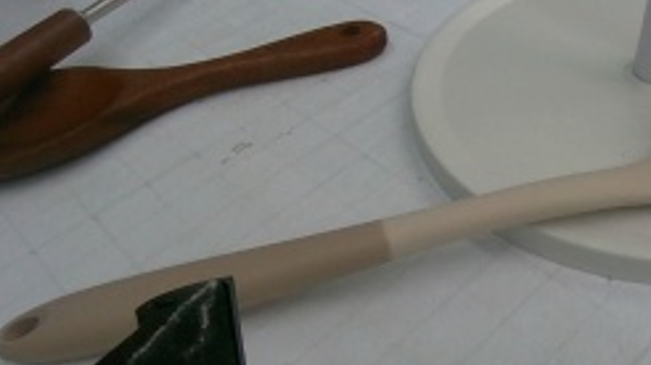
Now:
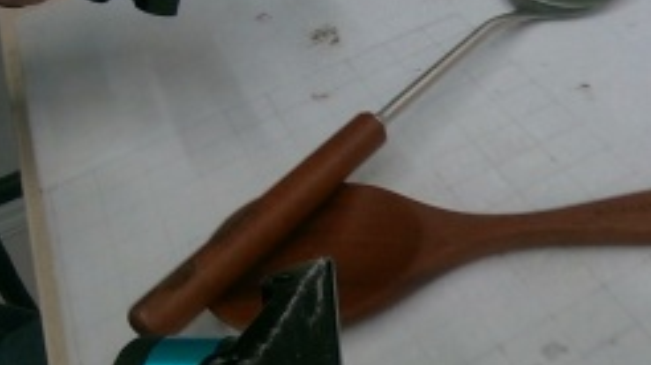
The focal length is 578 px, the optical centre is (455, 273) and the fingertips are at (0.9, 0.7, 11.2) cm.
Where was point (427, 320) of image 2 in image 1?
[135, 151]
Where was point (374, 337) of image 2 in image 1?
[87, 169]
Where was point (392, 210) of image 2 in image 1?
[97, 80]
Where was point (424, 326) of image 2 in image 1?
[132, 156]
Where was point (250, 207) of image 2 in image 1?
out of view
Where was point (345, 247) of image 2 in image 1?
[59, 115]
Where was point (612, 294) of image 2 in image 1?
[289, 106]
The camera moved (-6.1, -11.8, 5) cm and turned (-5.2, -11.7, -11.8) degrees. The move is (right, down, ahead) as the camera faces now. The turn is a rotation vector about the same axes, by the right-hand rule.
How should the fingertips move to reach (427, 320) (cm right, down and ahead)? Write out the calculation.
In image 1: (135, 151)
Lens distortion: small
Corrected for the turn = (135, 151) rotated by (5.2, 11.7, 11.8) degrees = (302, 59)
Shift in y = 59 - 320 = -261 px
Pixels from centre = 59 - 273 = -214 px
Depth = (focal length * move down - pixels from centre * move ahead) / shift = (578 * (-11.8) - (-214) * 5) / (-261) = (-6820.4 - (-1070)) / (-261) = -5750.4 / (-261) = 22.0 cm
Right of the camera = (x - centre x) * depth / focal length = (427 - 455) * 22.0 / 578 = -1.1 cm
Down from the camera = (y - centre y) * depth / focal length = (320 - 273) * 22.0 / 578 = 1.8 cm
From the fingertips = (right, down, depth) - fingertips = (-1.1, 1.8, 22.0) - (0.9, 0.7, 11.2) = (-2.0, 1.1, 10.8) cm
If I closed now, would that point be between the fingertips? no
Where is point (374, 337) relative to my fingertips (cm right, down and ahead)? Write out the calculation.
In image 1: (87, 169)
Lens distortion: small
Corrected for the turn = (87, 169) rotated by (5.2, 11.7, 11.8) degrees = (259, 70)
Shift in y = 70 - 337 = -267 px
Pixels from centre = 70 - 273 = -203 px
Depth = (focal length * move down - pixels from centre * move ahead) / shift = (578 * (-11.8) - (-203) * 5) / (-267) = (-6820.4 - (-1015)) / (-267) = -5805.4 / (-267) = 21.7 cm
Right of the camera = (x - centre x) * depth / focal length = (374 - 455) * 21.7 / 578 = -3.0 cm
Down from the camera = (y - centre y) * depth / focal length = (337 - 273) * 21.7 / 578 = 2.4 cm
From the fingertips = (right, down, depth) - fingertips = (-3.0, 2.4, 21.7) - (0.9, 0.7, 11.2) = (-3.9, 1.7, 10.5) cm
If I closed now, would that point be between the fingertips? no
